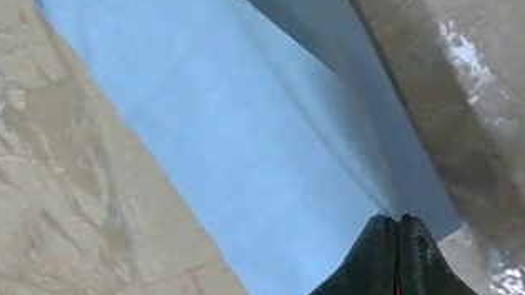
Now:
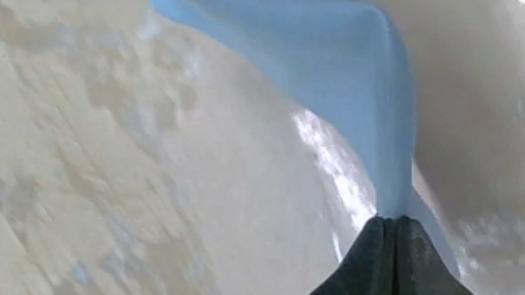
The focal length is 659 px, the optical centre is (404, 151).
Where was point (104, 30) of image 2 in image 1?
out of view
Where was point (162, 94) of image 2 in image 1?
out of view
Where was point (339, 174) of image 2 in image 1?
out of view
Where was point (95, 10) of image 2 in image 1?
out of view
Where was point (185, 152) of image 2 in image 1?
out of view
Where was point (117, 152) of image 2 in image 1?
out of view
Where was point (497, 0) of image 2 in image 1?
out of view
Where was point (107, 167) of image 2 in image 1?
out of view
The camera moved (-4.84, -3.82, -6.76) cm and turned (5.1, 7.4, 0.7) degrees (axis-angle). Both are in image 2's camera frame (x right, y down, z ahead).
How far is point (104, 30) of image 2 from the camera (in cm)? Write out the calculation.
Match in image 1: out of view, so can't triangulate
Estimated depth ~ 25.7 cm
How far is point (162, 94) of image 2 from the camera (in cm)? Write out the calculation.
Match in image 1: out of view, so can't triangulate
Estimated depth ~ 25.6 cm
